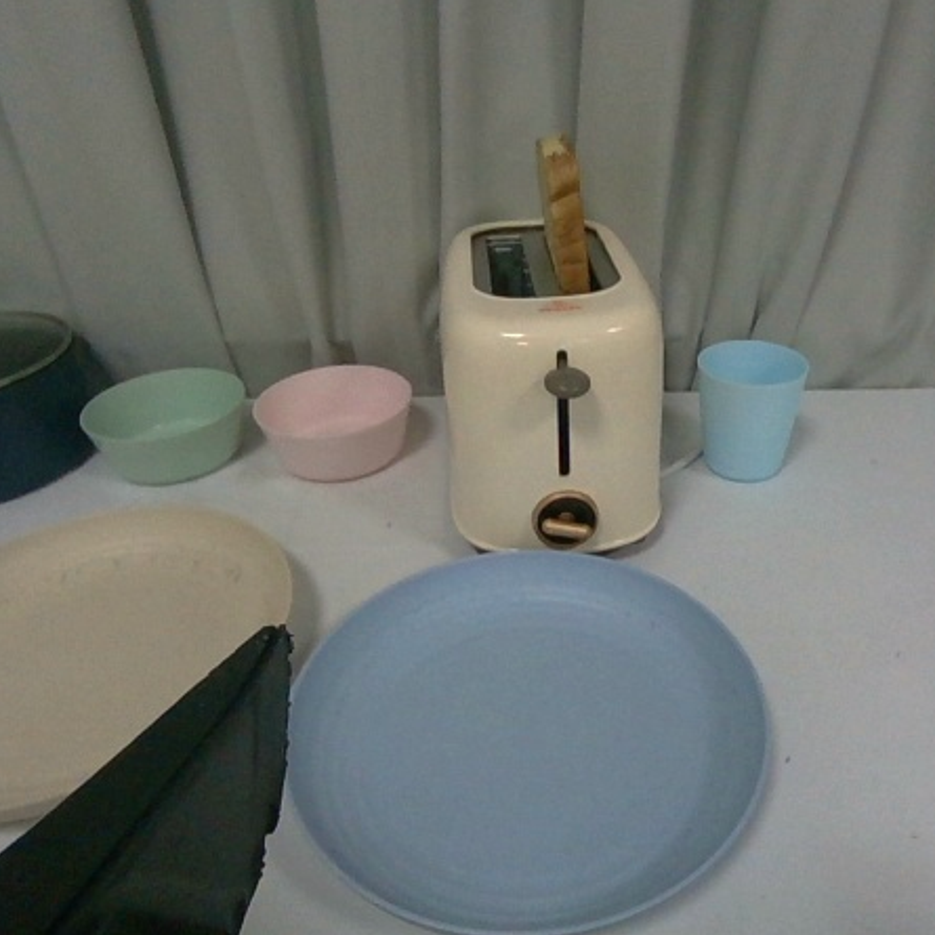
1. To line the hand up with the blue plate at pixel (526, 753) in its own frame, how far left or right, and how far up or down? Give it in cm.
1.1cm to the left, 25.7cm down
